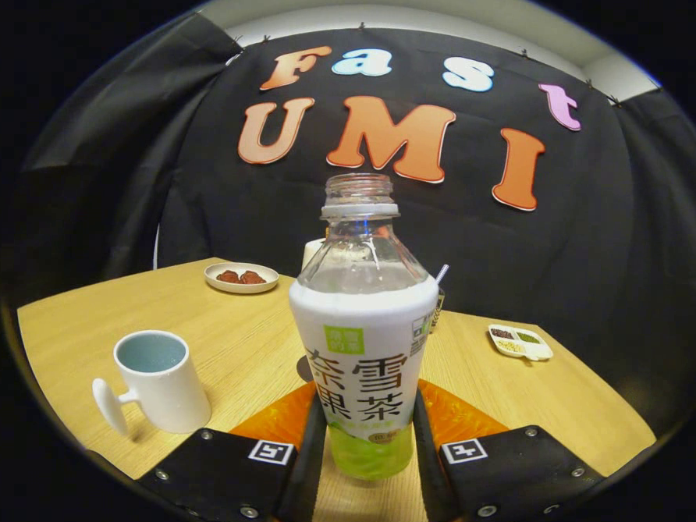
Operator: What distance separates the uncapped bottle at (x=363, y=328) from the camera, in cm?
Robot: Depth: 7.5 cm.
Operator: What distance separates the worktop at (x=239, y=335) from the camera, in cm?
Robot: Depth: 34.7 cm.
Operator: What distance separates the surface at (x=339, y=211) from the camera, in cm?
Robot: Depth: 8.9 cm.
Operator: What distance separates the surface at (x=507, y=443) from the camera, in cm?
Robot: Depth: 5.2 cm.
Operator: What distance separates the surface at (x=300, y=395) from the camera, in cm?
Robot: Depth: 11.7 cm.
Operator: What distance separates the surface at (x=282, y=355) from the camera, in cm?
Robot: Depth: 31.7 cm.
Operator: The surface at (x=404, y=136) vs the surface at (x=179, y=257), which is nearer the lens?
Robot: Going with the surface at (x=404, y=136).
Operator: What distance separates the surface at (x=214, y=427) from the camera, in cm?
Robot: 16.8 cm or so.
